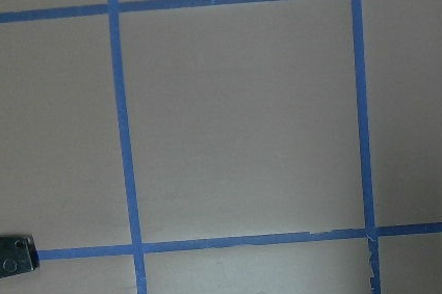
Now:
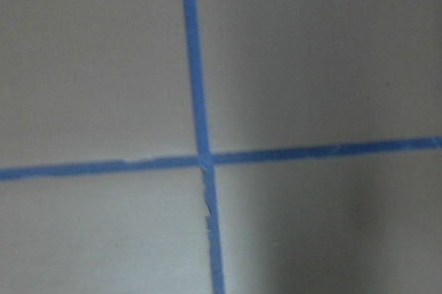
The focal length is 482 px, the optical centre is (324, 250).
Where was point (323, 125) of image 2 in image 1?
out of view
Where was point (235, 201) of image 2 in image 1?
[394, 264]
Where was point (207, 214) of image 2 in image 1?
[372, 275]
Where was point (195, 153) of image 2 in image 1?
[363, 226]
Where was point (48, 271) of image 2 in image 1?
out of view
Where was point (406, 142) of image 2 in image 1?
out of view
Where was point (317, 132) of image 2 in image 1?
out of view
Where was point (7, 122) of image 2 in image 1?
[226, 205]
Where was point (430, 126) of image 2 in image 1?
out of view
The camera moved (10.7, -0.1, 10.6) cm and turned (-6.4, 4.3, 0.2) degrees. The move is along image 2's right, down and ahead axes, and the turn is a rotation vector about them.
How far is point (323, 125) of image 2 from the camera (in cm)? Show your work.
In image 1: out of view, so can't triangulate
Estimated depth ≈ 39.0 cm
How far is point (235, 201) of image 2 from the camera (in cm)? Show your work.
In image 1: (394, 264)
Lens distortion: small
Without the rotation = (394, 264) rotated by (6.4, -4.3, -0.2) degrees = (357, 210)
Parallax in x = 357 - 235 = 122 px
Pixels from centre = 357 - 324 = 33 px
Depth = (focal length · move right - pixels from centre · move ahead) / parallax = (482 · 10.7 - 33 · 10.6) / 122 = (5157.4 - 349.8) / 122 = 4807.6 / 122 = 39.4 cm
